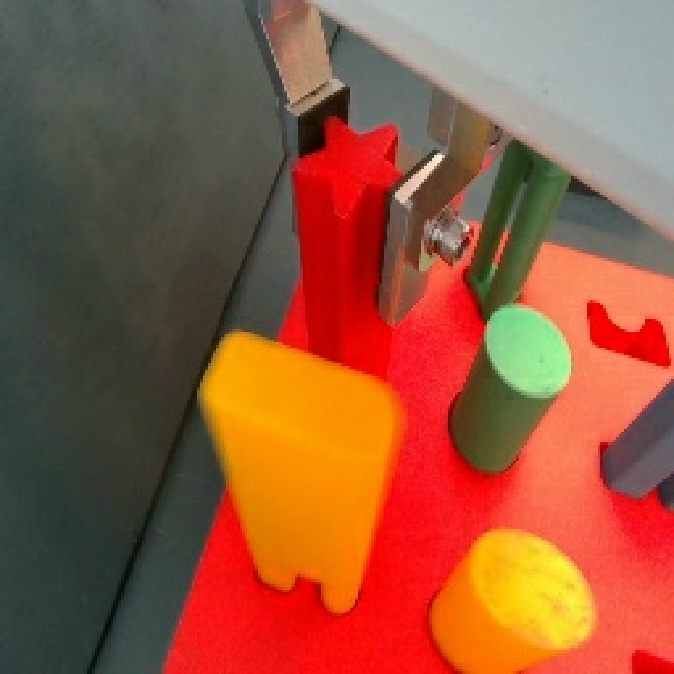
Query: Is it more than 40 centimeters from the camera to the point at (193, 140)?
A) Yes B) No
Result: B)
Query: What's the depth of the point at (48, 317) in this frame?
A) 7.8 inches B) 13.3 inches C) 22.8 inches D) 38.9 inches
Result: A)
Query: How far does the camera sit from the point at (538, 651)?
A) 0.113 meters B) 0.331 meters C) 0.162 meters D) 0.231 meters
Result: A)
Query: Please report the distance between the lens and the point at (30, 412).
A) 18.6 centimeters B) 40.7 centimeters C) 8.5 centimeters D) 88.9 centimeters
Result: A)
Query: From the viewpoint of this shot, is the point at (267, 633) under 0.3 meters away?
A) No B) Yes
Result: B)
